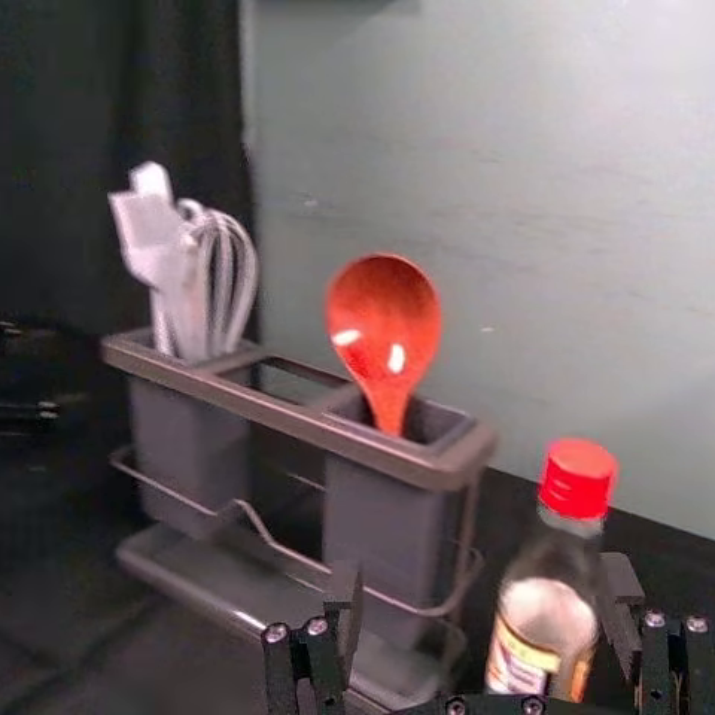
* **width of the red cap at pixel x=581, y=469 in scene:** 2.7 centimetres.
